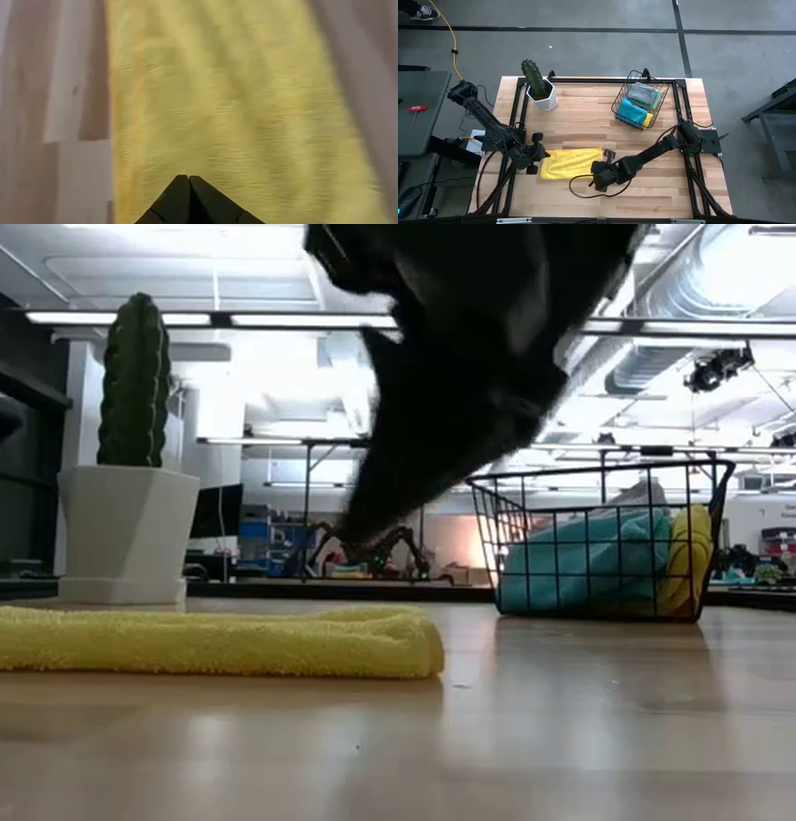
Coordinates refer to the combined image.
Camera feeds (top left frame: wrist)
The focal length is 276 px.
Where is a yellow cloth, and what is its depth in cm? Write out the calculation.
Location: (234, 97)
Edges: (111, 115), (350, 115)
Apparent size = 350 - 111 = 239 px
Physical size ≈ 16.2 cm
Depth = focal length * physical size / apparent size = 276 * 16.2 / 239 = 18.7 cm
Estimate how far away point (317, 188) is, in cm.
16.7
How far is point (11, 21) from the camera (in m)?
0.230
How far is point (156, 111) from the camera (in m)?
0.192
